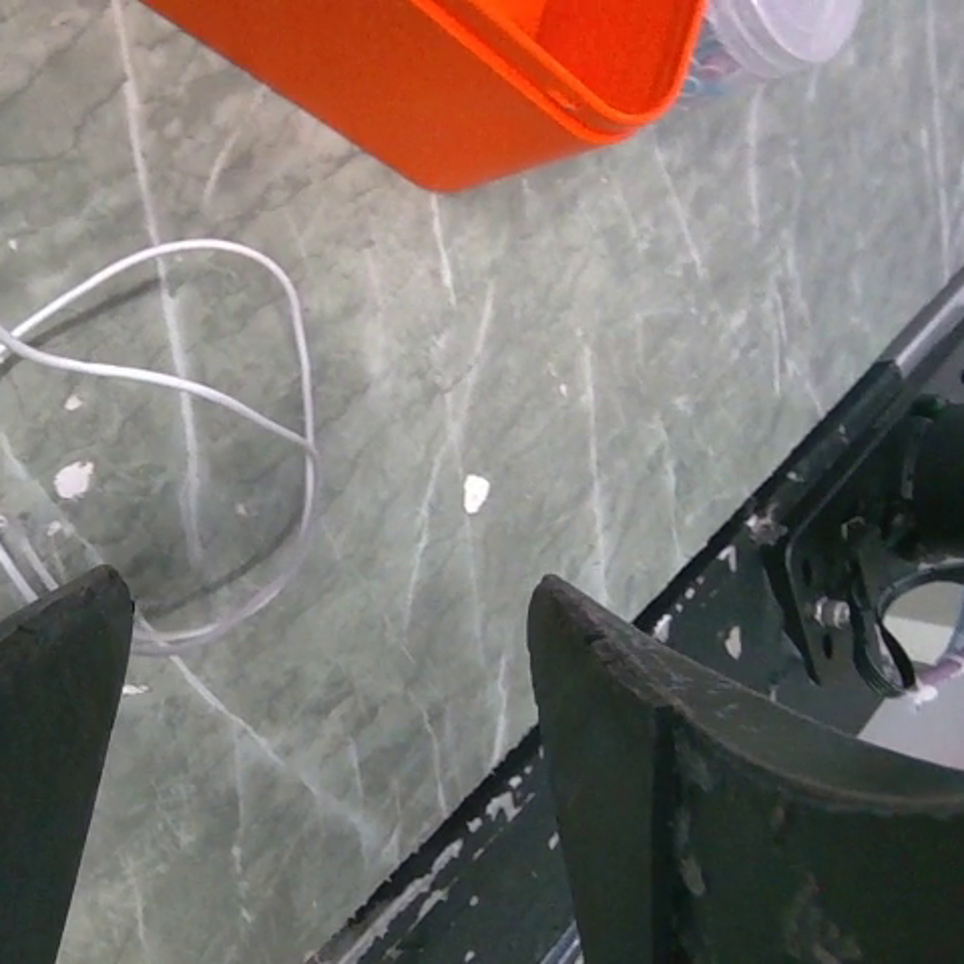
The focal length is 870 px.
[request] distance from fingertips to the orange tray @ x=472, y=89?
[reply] approximately 102 mm
